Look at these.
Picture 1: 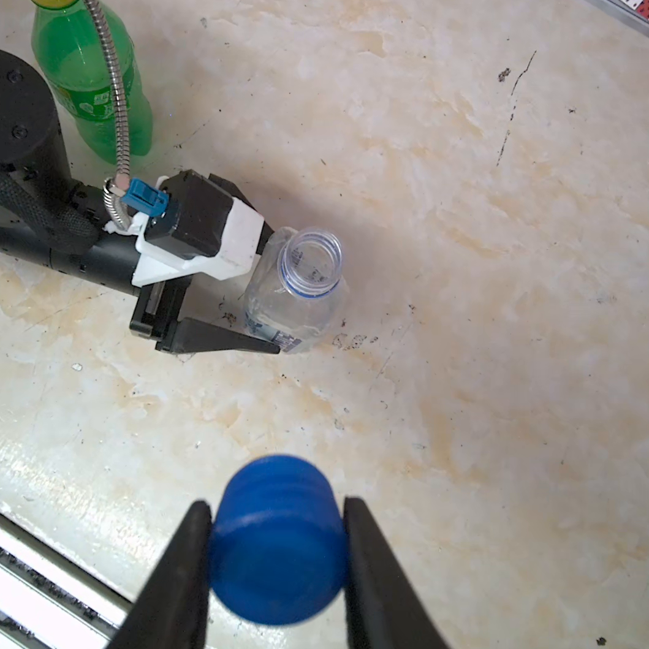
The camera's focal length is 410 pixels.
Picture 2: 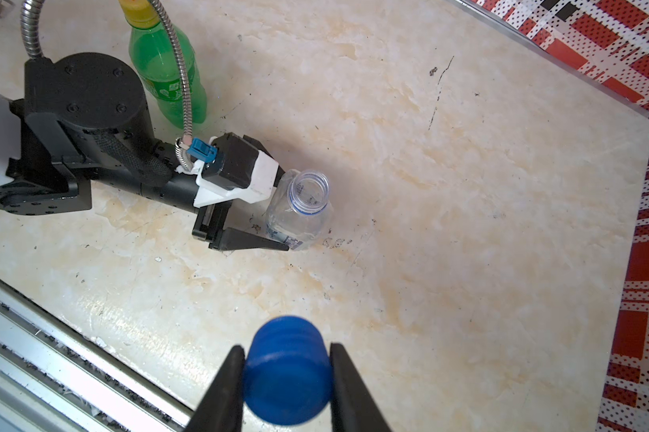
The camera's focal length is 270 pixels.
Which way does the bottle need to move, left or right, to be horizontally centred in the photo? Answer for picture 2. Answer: right
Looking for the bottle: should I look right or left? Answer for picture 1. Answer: left
